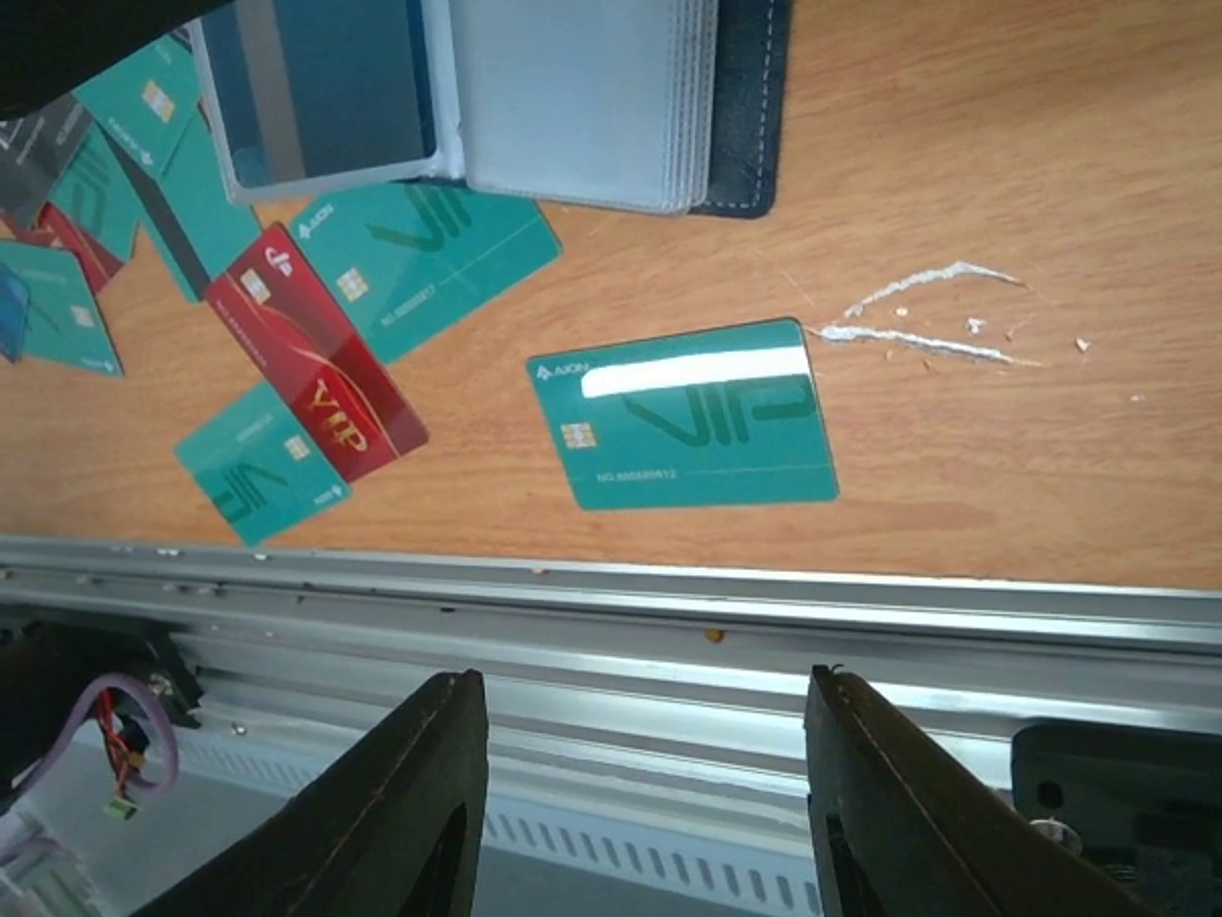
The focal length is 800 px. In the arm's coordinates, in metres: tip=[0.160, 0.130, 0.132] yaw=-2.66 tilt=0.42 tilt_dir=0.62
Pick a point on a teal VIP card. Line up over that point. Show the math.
Teal VIP card: pixel (707, 417)
Going straight down, the gripper lands at: (855, 341)
Offset right in the image: about -0.037 m
Offset up in the image: about -0.029 m
Image right, in the arm's axes = (cos(yaw), sin(yaw)) = (cos(-2.66), sin(-2.66)) = (-0.886, -0.463)
Image up, in the arm's axes = (-sin(yaw), cos(yaw)) = (0.463, -0.886)
Move = offset right * image right + offset up * image up = -0.037 * (-0.886, -0.463) + (-0.029) * (0.463, -0.886) = (0.019, 0.043) m
New position = tip + move = (0.160, 0.130) + (0.019, 0.043) = (0.179, 0.173) m
Distance to move = sqrt(0.019^2 + 0.043^2) = 0.047 m
Lined up before moving (within 0.02 m)? 0.047 >= 0.02, so no
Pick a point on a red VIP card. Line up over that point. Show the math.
Red VIP card: pixel (271, 299)
Going straight down, the gripper lands at: (855, 341)
Offset right in the image: about -0.194 m
Offset up in the image: about -0.016 m (as if seen from straight overhead; perspective puts the point's pixel above the landing spot)
Image right, in the arm's axes = (cos(yaw), sin(yaw)) = (cos(-2.66), sin(-2.66)) = (-0.886, -0.463)
Image up, in the arm's axes = (-sin(yaw), cos(yaw)) = (0.463, -0.886)
Move = offset right * image right + offset up * image up = -0.194 * (-0.886, -0.463) + (-0.016) * (0.463, -0.886) = (0.164, 0.104) m
New position = tip + move = (0.160, 0.130) + (0.164, 0.104) = (0.324, 0.234) m
Distance to move = sqrt(0.164^2 + 0.104^2) = 0.194 m
Lined up before moving (within 0.02 m)? 0.194 >= 0.02, so no
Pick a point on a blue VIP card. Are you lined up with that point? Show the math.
Blue VIP card: pixel (411, 255)
Going straight down, the gripper lands at: (855, 341)
Offset right in the image: about -0.131 m
Offset up in the image: about 0.006 m
Image right, in the arm's axes = (cos(yaw), sin(yaw)) = (cos(-2.66), sin(-2.66)) = (-0.886, -0.463)
Image up, in the arm's axes = (-sin(yaw), cos(yaw)) = (0.463, -0.886)
Move = offset right * image right + offset up * image up = -0.131 * (-0.886, -0.463) + 0.006 * (0.463, -0.886) = (0.119, 0.055) m
New position = tip + move = (0.160, 0.130) + (0.119, 0.055) = (0.279, 0.185) m
Distance to move = sqrt(0.119^2 + 0.055^2) = 0.131 m
Lined up (within 0.02 m)? 0.131 >= 0.02, so no
